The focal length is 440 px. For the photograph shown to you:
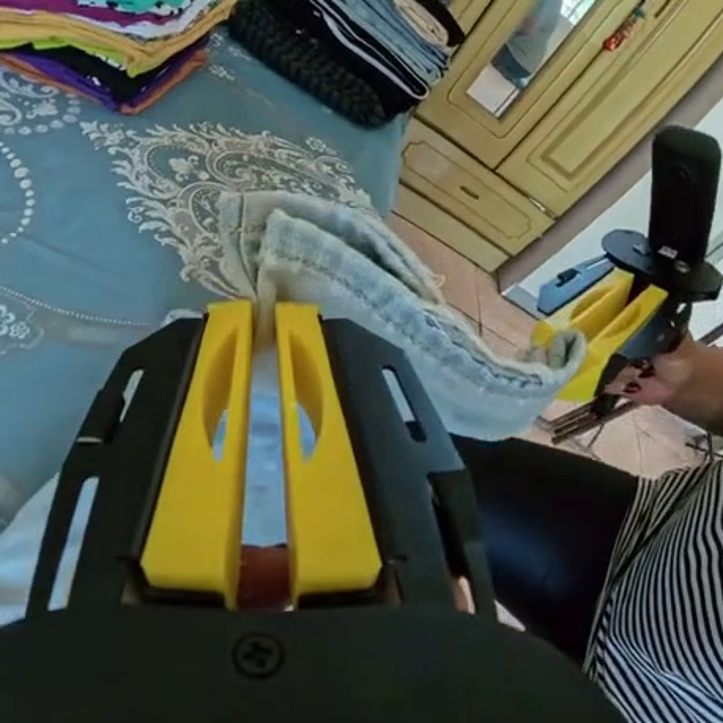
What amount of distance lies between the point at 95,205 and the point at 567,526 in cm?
80.7

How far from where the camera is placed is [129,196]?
1.878 feet

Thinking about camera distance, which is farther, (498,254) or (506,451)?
(498,254)

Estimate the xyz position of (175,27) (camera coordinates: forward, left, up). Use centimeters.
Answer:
(61.1, 30.8, 60.9)

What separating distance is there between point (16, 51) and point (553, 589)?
1.224 metres

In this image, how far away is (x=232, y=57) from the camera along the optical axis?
36.09 inches

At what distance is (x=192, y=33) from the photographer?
2.176 feet

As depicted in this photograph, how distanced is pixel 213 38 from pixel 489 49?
1135 millimetres

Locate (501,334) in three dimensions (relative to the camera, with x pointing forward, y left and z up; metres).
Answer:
(2.279, -0.730, 0.130)

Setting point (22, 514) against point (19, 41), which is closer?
point (22, 514)

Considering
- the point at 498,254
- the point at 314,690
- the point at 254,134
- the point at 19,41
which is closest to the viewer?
the point at 314,690

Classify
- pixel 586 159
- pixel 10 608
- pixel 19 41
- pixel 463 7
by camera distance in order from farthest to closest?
pixel 586 159, pixel 463 7, pixel 19 41, pixel 10 608

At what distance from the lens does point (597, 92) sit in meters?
1.549

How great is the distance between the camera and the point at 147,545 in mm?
63

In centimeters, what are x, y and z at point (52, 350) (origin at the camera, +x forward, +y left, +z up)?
(42.2, 34.7, 0.8)

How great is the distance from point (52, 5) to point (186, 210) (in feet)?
1.483

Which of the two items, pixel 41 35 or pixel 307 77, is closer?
pixel 41 35

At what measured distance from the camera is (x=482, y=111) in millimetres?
1695

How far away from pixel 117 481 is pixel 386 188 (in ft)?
3.185

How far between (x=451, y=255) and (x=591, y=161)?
0.866m

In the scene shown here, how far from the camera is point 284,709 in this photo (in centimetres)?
4.5

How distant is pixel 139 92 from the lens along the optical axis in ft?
2.037

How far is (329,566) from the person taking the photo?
6.7cm
